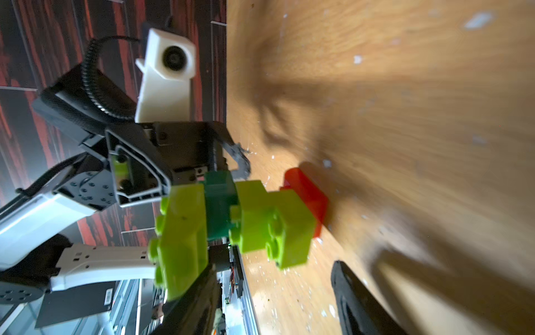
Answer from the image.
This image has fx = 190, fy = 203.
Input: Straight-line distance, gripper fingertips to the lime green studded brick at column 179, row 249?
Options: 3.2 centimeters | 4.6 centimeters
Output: 4.6 centimeters
